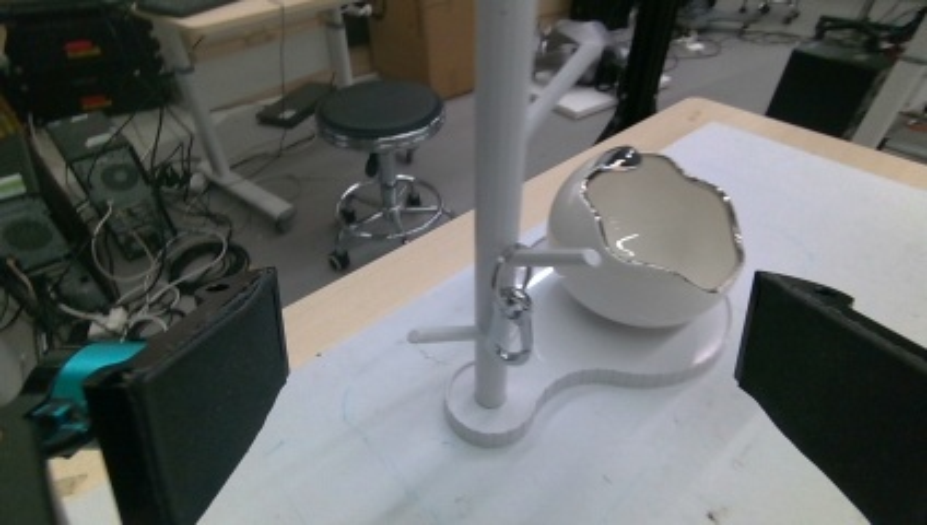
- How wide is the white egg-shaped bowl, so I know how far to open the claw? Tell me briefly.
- That'd be about 12.5 centimetres.
